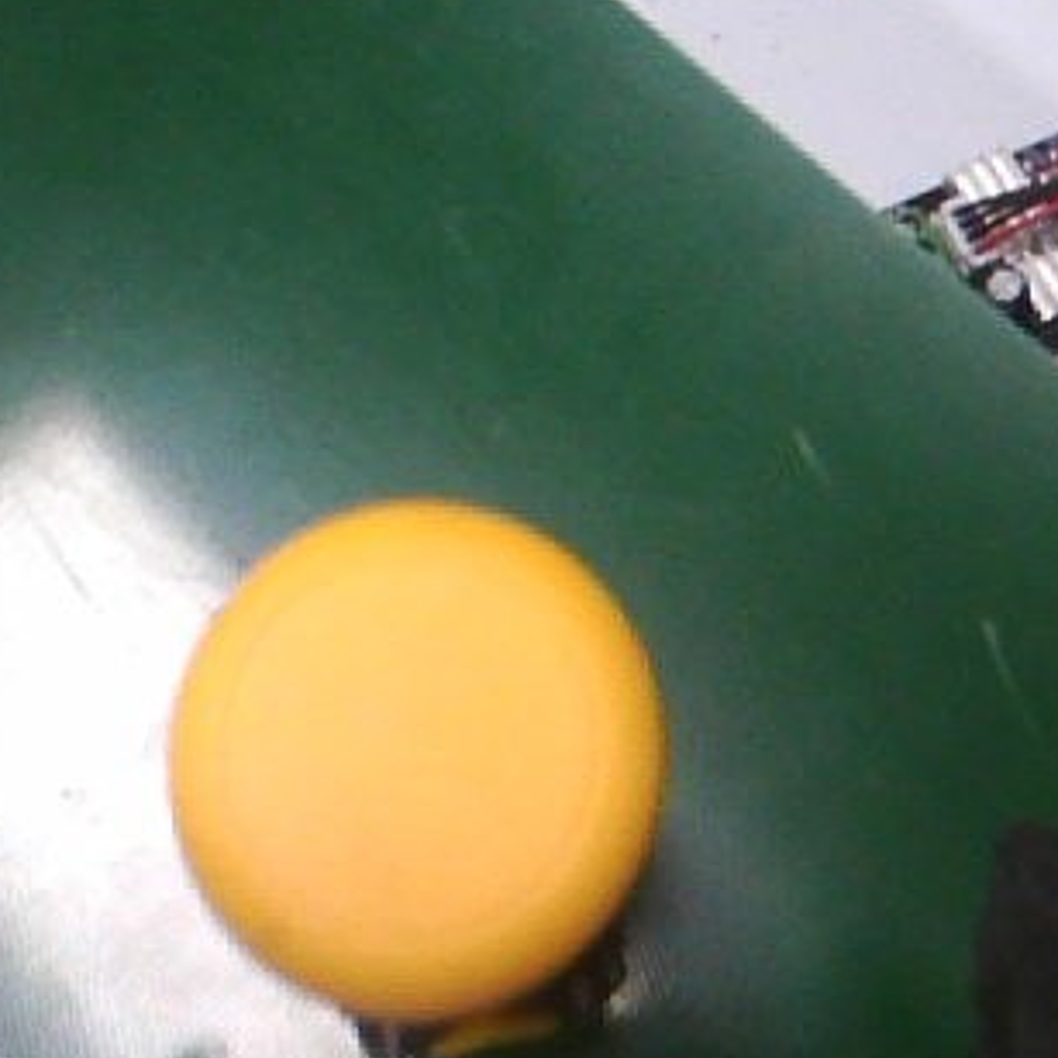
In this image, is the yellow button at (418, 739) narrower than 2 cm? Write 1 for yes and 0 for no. 0
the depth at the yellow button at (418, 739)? The distance from the camera to the yellow button at (418, 739) comes out to 13.7 cm.
